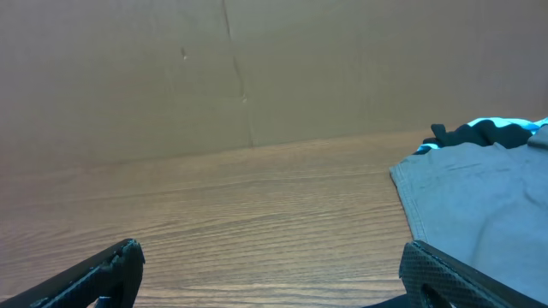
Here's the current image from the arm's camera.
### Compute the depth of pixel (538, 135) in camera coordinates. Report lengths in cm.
41.0 centimeters

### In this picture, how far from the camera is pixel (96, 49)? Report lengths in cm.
56.1 centimeters

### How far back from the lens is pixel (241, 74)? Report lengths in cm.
56.9 centimeters

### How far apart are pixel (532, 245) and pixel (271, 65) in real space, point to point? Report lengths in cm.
46.7 centimeters

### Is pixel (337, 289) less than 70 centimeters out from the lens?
Yes

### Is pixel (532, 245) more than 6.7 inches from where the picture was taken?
Yes

